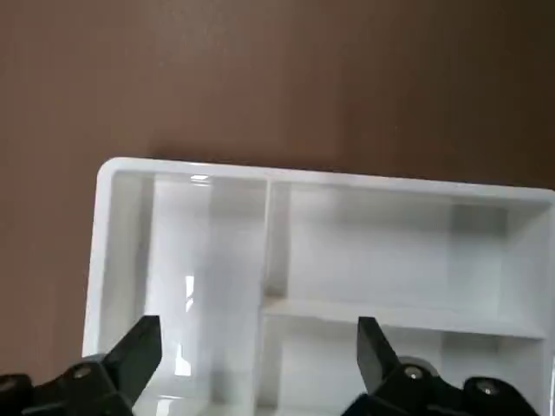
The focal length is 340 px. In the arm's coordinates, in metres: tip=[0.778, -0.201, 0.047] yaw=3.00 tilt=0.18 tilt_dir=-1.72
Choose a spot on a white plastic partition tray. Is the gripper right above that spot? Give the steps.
White plastic partition tray: pixel (258, 264)
Going straight down, the gripper lands at: (265, 305)
Error right in the picture ~ -0.004 m
Error up in the picture ~ 0.023 m
Picture right, in the arm's axes = (cos(yaw), sin(yaw)) = (cos(3.00), sin(3.00)) = (-0.990, 0.141)
Picture up, in the arm's axes = (-sin(yaw), cos(yaw)) = (-0.141, -0.990)
Move = error right * picture right + error up * picture up = -0.004 * (-0.990, 0.141) + 0.023 * (-0.141, -0.990) = (0.001, -0.023) m
Goal = tip + move = (0.778, -0.201) + (0.001, -0.023) = (0.779, -0.224) m
Length of the move = sqrt(0.001**2 + (-0.023)**2) = 0.023 m
Lined up (within 0.02 m)? 0.023 >= 0.02, so no
